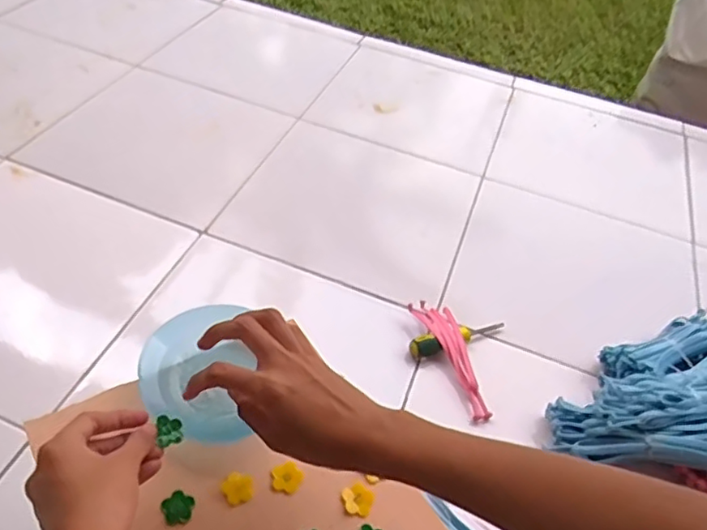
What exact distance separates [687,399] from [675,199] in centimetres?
64.8

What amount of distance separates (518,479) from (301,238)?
2.116 meters

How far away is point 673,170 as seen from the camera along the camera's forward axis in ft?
4.365

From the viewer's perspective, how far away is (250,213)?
7.779 ft

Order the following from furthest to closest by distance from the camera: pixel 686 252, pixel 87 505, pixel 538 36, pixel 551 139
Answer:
pixel 538 36 → pixel 551 139 → pixel 686 252 → pixel 87 505

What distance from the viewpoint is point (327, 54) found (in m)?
1.444

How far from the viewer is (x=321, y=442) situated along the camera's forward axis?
0.375m

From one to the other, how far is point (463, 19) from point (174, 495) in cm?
201.8

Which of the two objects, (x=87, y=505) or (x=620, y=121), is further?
(x=620, y=121)

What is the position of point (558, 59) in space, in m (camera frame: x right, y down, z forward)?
(0.682, -0.688, 2.038)

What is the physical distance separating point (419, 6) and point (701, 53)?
3.173 feet

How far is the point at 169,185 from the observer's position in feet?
3.904

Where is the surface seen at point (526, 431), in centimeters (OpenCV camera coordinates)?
(23.1, 22.3, 81.6)

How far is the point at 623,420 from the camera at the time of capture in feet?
2.439

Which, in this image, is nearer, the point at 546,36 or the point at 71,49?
the point at 71,49

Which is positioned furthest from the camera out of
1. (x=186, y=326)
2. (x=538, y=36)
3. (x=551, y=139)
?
(x=538, y=36)

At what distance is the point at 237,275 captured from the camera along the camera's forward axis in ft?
3.058

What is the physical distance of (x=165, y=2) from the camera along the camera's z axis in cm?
142.2

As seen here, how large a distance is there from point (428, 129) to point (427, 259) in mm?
566

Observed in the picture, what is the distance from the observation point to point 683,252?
1.072 meters

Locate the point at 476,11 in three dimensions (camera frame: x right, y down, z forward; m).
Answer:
(0.433, -0.900, 2.142)

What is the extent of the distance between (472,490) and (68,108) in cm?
103.8

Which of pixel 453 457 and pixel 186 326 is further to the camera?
pixel 186 326
